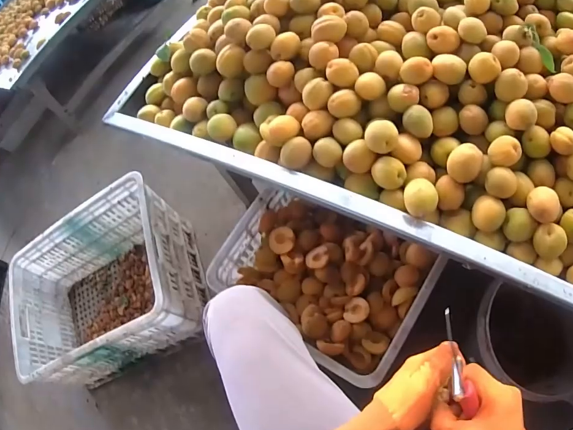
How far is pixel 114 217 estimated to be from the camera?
0.881m

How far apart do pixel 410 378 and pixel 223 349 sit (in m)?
0.267

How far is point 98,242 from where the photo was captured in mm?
929

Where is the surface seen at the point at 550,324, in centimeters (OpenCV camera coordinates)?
(59.0, 24.0, 67.0)

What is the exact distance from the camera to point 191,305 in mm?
794

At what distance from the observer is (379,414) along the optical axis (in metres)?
0.289

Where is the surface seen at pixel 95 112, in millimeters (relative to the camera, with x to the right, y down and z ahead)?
(-779, -422, 1327)

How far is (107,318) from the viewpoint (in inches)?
37.40

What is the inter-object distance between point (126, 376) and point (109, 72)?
108.4 cm

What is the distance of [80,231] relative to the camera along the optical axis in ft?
2.853

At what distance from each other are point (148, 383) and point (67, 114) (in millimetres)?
1054

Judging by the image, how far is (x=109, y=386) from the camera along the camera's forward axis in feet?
2.962

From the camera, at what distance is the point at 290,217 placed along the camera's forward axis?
71.3cm

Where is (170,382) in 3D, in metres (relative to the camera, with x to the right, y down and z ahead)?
(-0.314, 0.406, 0.861)

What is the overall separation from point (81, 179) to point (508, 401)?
1.385 meters

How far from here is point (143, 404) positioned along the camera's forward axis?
33.79 inches
